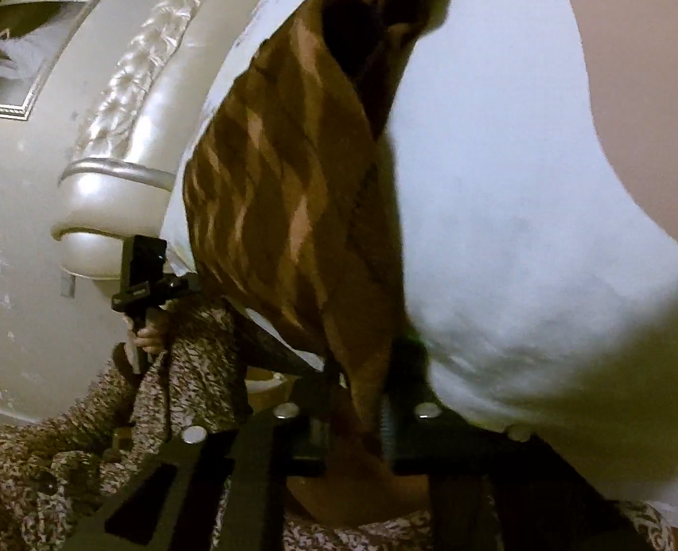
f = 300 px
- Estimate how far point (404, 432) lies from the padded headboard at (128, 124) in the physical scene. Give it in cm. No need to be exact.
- Around 135 cm
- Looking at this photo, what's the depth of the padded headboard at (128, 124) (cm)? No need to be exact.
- Around 87 cm
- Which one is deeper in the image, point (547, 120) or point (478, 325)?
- Point (478, 325)
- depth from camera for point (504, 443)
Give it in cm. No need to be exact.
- Around 6 cm
